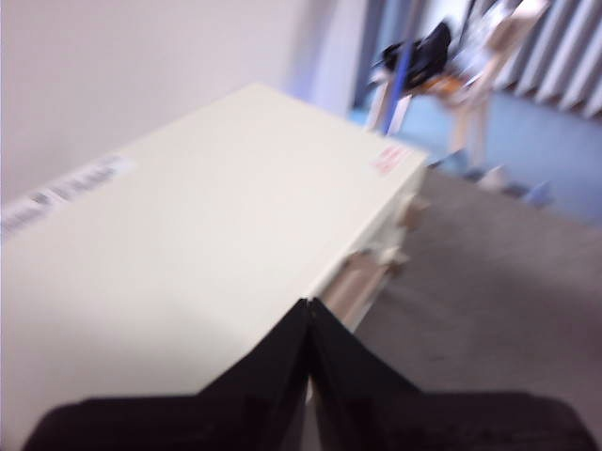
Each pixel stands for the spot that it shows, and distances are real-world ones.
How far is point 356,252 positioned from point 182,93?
0.525 m

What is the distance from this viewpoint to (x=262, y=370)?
87mm

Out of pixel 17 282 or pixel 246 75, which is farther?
pixel 246 75

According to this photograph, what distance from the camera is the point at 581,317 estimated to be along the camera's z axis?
527 millimetres

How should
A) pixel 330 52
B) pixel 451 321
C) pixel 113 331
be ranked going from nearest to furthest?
pixel 113 331
pixel 451 321
pixel 330 52

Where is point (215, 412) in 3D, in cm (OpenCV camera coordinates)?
(-1.2, 2.4, 5.4)

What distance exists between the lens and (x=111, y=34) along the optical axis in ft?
1.808

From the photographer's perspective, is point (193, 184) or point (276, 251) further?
point (193, 184)

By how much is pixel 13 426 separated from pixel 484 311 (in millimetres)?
477

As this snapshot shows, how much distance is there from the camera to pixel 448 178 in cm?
72.2

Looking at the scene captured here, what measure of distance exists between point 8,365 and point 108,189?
0.141 m

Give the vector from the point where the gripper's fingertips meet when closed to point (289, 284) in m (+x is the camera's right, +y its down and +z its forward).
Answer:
(-0.013, 0.007, 0.143)

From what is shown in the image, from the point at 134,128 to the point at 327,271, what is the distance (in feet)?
1.631

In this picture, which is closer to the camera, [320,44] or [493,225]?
[493,225]

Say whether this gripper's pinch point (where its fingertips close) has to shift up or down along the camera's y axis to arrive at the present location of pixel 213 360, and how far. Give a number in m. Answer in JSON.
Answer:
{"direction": "down", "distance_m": 0.041}

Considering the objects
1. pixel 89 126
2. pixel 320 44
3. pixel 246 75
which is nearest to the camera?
pixel 89 126

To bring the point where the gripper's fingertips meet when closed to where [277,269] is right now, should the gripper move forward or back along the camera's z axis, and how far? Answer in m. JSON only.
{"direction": "forward", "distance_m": 0.152}

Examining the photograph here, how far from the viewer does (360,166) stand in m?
0.366

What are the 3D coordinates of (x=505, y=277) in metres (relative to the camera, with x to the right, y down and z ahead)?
(0.260, 0.068, 0.565)

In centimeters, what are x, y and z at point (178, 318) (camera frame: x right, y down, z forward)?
(-7.4, 5.2, 24.3)

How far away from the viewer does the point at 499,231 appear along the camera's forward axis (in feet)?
2.077

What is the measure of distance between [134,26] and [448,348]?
568 millimetres

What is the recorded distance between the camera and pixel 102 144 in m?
0.611

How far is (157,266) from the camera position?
26.9cm

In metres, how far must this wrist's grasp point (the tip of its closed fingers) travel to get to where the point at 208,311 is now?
0.139

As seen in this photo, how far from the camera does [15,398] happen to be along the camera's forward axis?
20.4 centimetres

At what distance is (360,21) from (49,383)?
4.242ft
